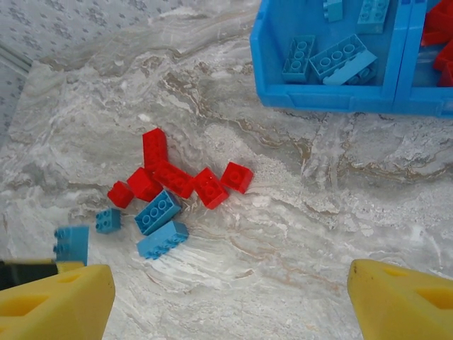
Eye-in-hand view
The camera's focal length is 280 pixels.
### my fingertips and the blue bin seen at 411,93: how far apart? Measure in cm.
27.8 cm

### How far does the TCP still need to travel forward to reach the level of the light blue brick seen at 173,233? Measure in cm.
22.0 cm

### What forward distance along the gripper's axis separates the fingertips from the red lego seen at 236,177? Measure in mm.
252 mm

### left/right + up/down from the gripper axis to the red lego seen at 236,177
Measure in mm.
Right: 12 mm, down: 90 mm

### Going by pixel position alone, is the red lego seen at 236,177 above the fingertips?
Yes

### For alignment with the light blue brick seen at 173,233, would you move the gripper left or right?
Left

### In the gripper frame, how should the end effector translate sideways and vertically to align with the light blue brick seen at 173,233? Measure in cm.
Left: 7.0 cm, down: 15.4 cm

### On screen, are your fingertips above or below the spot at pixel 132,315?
Above

